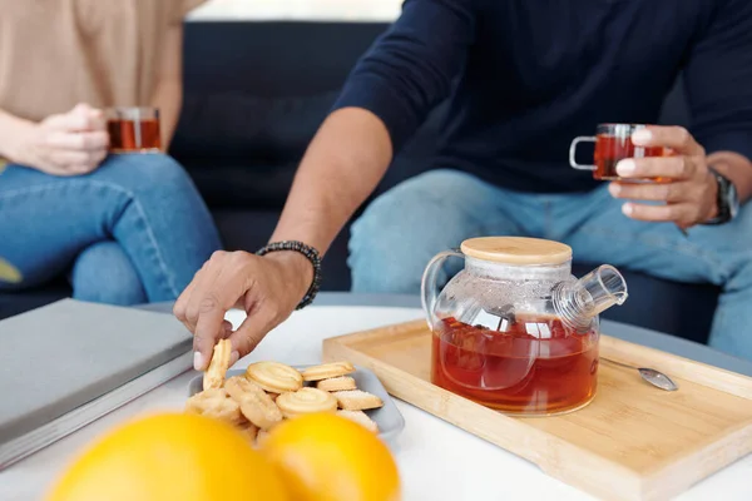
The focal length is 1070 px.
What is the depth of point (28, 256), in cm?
149.5
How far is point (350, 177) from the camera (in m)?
1.250
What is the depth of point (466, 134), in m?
1.707
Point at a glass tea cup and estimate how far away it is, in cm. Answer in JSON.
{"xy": [614, 152], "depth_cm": 125.1}
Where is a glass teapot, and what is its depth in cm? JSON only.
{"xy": [519, 325], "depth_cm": 85.4}
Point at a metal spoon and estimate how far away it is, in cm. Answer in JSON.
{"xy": [649, 376], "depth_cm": 93.1}
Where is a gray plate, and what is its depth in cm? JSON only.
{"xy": [364, 382], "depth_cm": 87.9}
